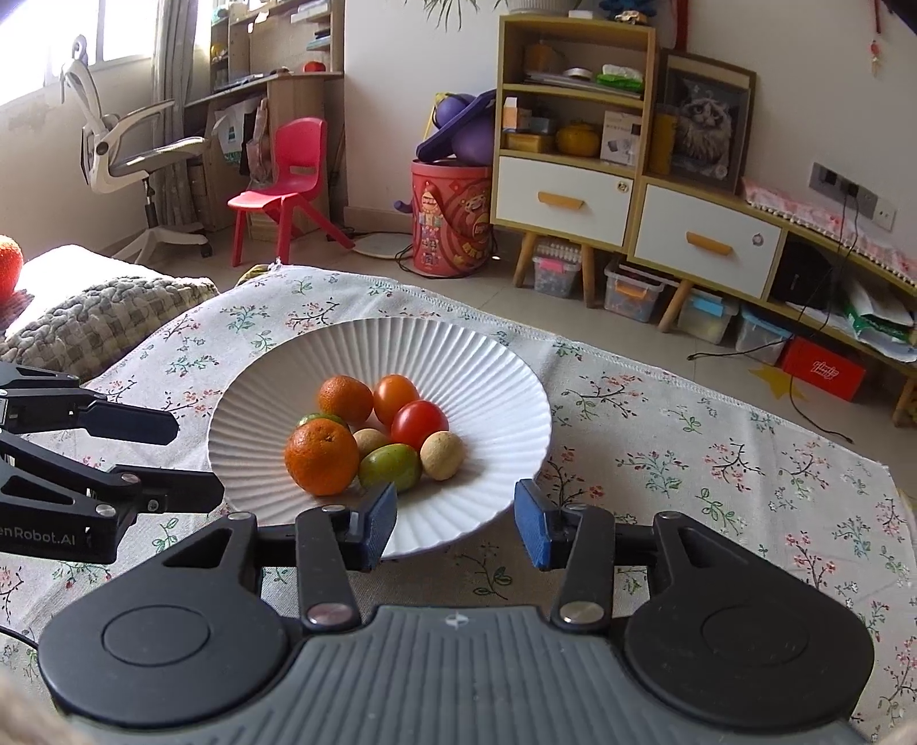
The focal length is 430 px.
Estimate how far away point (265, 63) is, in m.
1.496
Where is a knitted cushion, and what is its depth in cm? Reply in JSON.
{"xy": [108, 314], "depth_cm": 35.8}
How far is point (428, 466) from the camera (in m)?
0.227
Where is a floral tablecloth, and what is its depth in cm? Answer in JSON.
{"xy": [716, 459], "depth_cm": 28.1}
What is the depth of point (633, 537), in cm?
8.4
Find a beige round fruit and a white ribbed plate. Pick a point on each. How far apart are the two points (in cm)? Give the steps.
Beige round fruit: pixel (441, 454), depth: about 22.7 cm
White ribbed plate: pixel (486, 367), depth: about 29.8 cm
Offset in the image plane: about 5.8 cm
Depth offset = 29.8 - 22.7 = 7.1 cm
Straight-line distance = sqrt(offset in the image plane^2 + depth offset^2) = sqrt(5.8^2 + 7.1^2) = 9.2 cm
